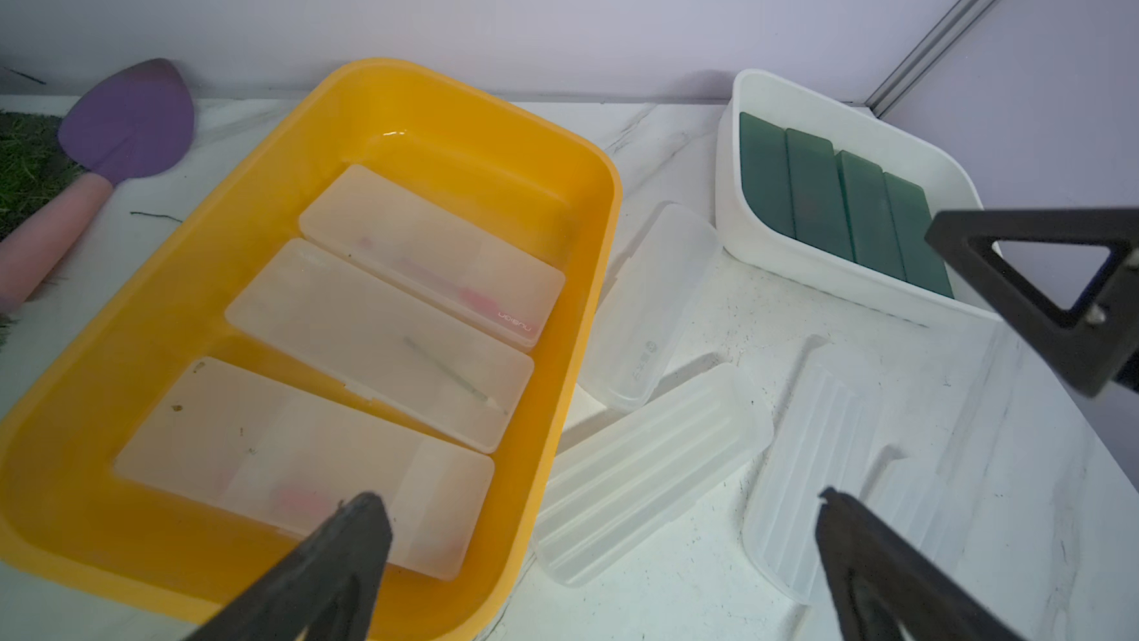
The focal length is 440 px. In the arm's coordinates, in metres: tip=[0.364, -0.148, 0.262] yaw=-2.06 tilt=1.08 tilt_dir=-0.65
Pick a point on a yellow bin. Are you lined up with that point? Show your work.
Yellow bin: pixel (483, 110)
Going straight down, the gripper lands at: (516, 555)
Error right in the picture: about -0.066 m
Error up in the picture: about 0.318 m
Picture right, in the arm's axes = (cos(yaw), sin(yaw)) = (cos(-2.06), sin(-2.06)) = (-0.470, -0.883)
Picture up, in the arm's axes = (-sin(yaw), cos(yaw)) = (0.883, -0.470)
Move = error right * picture right + error up * picture up = -0.066 * (-0.470, -0.883) + 0.318 * (0.883, -0.470) = (0.312, -0.091) m
New position = tip + move = (0.364, -0.148) + (0.312, -0.091) = (0.676, -0.239) m
Distance to move = sqrt(0.312^2 + (-0.091)^2) = 0.325 m
Lined up (within 0.02 m)? 0.325 >= 0.02, so no
